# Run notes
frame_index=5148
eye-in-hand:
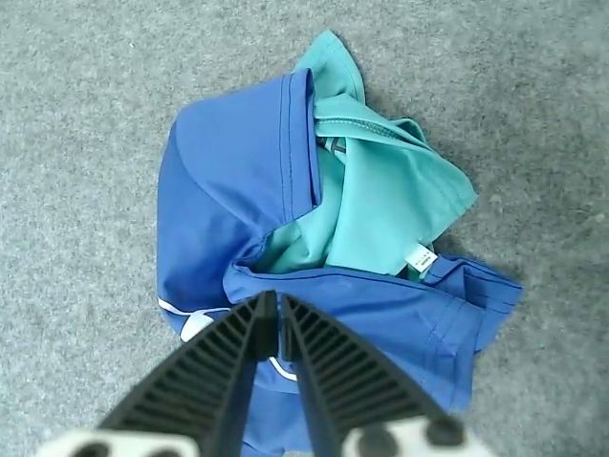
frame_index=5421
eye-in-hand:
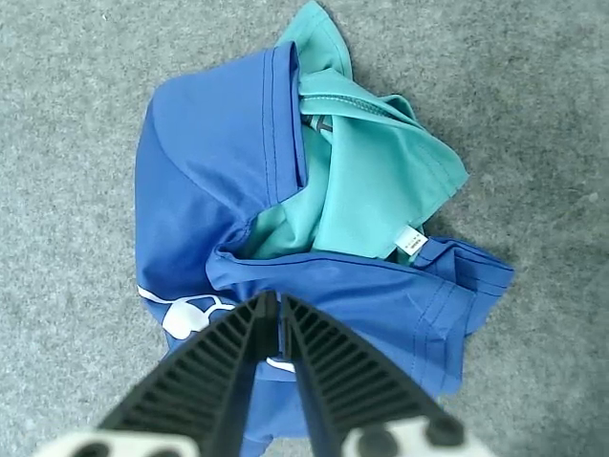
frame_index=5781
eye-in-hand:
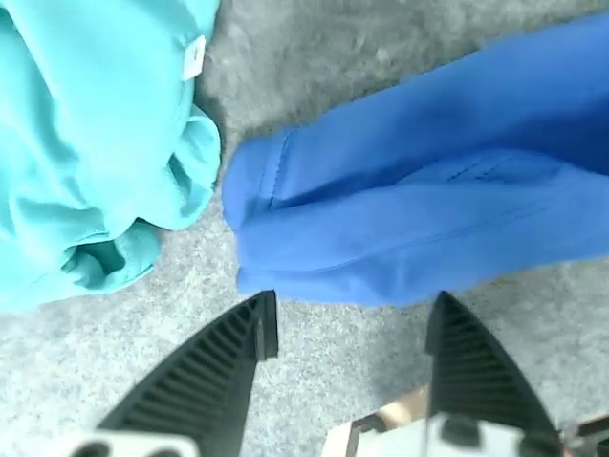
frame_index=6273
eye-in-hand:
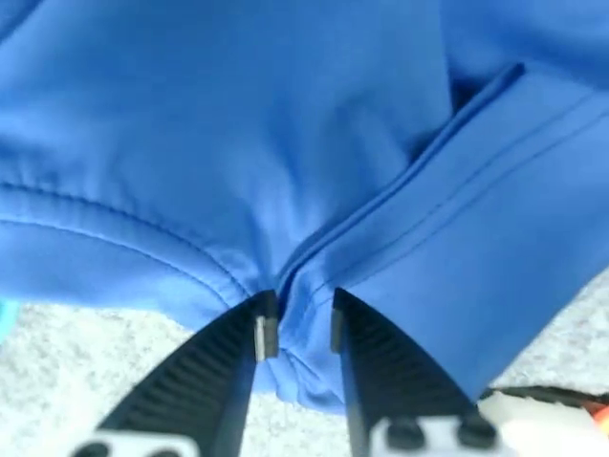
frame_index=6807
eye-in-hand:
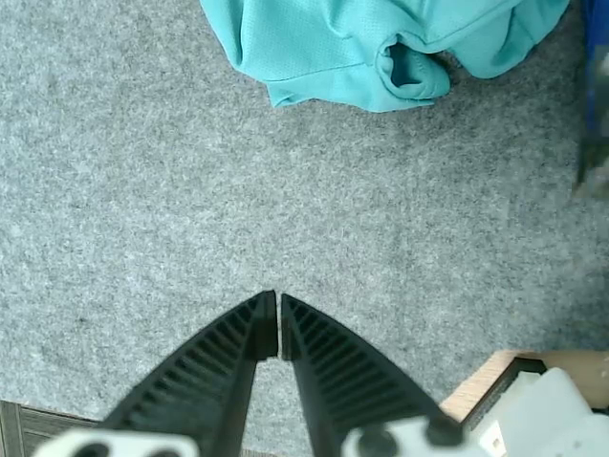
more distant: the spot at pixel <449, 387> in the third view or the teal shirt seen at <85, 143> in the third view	teal shirt seen at <85, 143> in the third view
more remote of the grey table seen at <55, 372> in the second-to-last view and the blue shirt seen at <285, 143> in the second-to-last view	grey table
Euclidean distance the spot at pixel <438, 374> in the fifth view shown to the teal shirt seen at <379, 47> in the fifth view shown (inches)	6.8
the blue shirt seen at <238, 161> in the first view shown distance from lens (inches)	10.1
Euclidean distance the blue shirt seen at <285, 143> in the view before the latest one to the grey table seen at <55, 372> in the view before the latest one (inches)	4.5
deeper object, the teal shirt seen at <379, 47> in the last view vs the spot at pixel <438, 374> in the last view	spot at pixel <438, 374> in the last view
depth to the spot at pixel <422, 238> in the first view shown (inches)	10.2
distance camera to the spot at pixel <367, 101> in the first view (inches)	12.1
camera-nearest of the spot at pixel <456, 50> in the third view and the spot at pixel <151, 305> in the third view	spot at pixel <456, 50> in the third view
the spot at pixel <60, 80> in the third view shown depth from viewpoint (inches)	6.2
